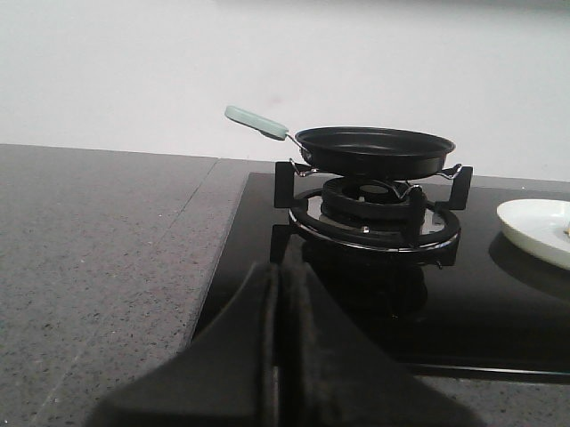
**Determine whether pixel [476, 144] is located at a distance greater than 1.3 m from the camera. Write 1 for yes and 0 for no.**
0

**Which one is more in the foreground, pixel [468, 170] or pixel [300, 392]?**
Pixel [300, 392]

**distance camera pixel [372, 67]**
0.689 m

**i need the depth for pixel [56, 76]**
0.695 m

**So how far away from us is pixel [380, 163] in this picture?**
0.376 m

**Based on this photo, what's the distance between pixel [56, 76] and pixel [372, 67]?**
0.499 m

